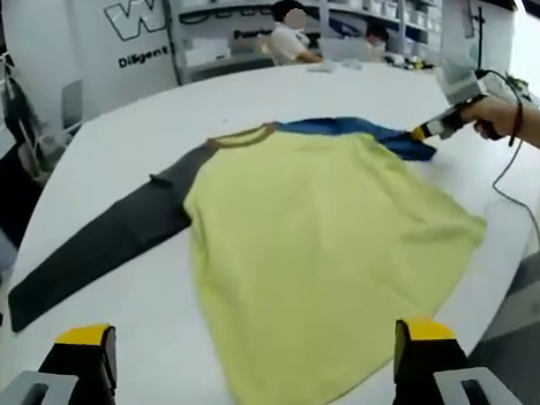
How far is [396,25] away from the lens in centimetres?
257.0

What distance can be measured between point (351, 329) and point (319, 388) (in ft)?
0.190

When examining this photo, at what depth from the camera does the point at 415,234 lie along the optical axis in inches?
9.96

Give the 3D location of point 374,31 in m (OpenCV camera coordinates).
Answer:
(1.117, -1.780, 1.924)

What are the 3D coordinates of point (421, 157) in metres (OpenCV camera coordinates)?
(0.278, -0.084, 0.381)

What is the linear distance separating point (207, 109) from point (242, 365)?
0.625m

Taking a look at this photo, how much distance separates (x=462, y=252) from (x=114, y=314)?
39.8cm

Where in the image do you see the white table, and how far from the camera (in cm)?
[121, 156], 46.2 cm

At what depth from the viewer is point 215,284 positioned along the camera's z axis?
8.77 inches

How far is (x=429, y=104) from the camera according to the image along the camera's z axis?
2.136 ft

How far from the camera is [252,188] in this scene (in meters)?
0.329

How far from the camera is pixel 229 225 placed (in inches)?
10.89

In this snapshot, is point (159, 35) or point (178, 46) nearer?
point (178, 46)

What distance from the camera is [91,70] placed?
1.690m

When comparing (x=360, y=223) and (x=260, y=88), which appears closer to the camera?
(x=360, y=223)

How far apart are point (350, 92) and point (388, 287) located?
661 millimetres

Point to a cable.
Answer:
[503,190]

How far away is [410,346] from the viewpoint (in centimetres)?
7.1

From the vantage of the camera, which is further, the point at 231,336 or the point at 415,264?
the point at 415,264
